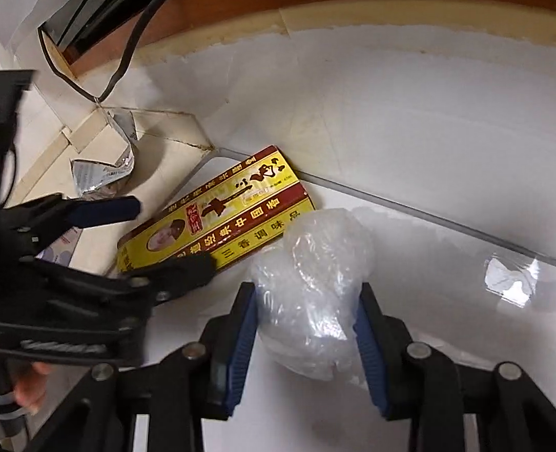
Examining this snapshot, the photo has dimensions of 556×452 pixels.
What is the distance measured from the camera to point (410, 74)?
0.098 metres

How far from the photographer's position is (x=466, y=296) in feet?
0.415

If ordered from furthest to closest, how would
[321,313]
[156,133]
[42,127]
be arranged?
[42,127] → [156,133] → [321,313]

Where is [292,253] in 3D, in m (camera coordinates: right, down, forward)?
(0.006, 0.011, 0.126)

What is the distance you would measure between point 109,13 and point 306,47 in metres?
0.257

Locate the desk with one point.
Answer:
[457, 292]

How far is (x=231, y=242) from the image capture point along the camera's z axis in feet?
0.587

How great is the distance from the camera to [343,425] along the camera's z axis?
4.61 inches

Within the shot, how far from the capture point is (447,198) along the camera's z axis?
0.138 meters

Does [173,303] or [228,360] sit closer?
[228,360]

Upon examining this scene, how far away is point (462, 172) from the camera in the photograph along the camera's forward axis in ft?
0.384

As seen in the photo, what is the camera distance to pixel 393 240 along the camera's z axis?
16.1 centimetres

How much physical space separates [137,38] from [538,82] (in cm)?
20.6

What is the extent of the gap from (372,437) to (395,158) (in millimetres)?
130

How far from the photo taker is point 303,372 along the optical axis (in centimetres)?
13.1

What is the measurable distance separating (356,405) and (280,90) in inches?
6.30

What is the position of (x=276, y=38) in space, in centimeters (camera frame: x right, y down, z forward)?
(-0.2, -8.5, 12.5)

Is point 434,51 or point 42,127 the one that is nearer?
point 434,51
